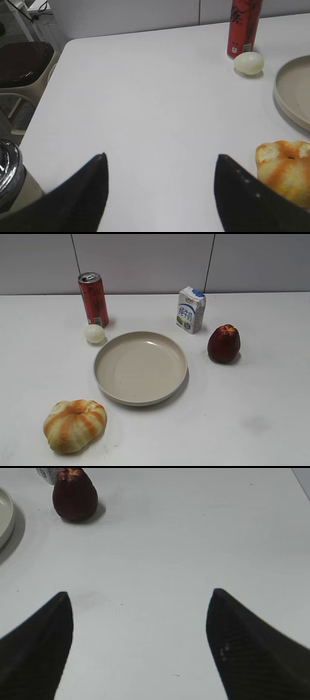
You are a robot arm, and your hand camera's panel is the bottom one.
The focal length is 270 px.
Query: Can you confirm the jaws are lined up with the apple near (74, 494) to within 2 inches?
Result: No
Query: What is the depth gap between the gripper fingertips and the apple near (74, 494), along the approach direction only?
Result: Approximately 13.4 inches
